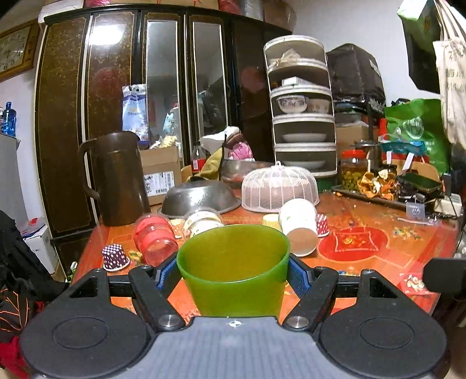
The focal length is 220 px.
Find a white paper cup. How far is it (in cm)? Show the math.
Position in the image: (298, 213)
Endpoints: (281, 228), (316, 226)
Size in pixels = √((316 − 281)² + (228 − 226)²) = 35 px
True size ≈ 5.4 cm
Distance from the camera = focal length × true size / size in pixels = 220 × 5.4 / 35 = 33.9 cm
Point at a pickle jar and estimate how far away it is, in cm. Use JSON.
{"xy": [353, 159], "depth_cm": 60.4}
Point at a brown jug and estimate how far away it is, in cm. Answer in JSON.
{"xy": [120, 195], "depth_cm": 54.1}
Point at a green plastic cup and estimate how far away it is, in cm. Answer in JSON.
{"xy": [233, 269], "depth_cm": 16.8}
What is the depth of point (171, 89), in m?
1.138
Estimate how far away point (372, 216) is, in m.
0.443
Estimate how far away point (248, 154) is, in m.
0.835
